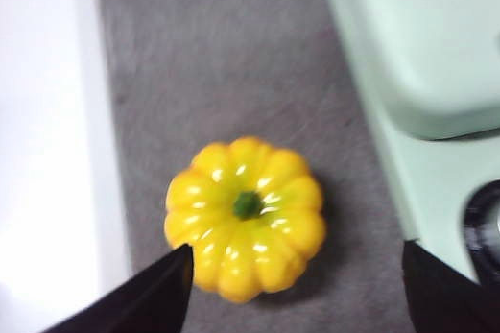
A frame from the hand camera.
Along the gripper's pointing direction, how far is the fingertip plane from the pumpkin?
Roughly 2.8 in.
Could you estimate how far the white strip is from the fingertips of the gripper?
Roughly 8.6 in.
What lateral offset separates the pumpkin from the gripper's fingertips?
Left 1.0 in.
